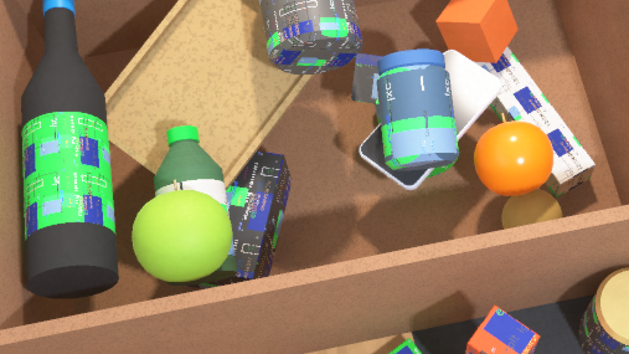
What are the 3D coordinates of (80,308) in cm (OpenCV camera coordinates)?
(-23.9, 13.4, 102.7)

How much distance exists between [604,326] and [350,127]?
1.190ft

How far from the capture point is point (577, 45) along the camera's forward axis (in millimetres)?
1061

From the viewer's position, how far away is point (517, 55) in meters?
1.09

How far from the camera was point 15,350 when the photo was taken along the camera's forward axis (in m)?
0.81

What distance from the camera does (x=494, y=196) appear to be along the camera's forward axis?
1.03 meters

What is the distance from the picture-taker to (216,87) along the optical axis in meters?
0.99

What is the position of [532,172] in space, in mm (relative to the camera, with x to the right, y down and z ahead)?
(209, -5, 923)

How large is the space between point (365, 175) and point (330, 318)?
0.699 feet

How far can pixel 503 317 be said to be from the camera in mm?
789

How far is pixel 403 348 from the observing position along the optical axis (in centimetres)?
94.8

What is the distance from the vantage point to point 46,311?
934 millimetres

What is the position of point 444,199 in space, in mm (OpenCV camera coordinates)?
(138, 24, 1032)

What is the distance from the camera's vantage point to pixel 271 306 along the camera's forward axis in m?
0.82
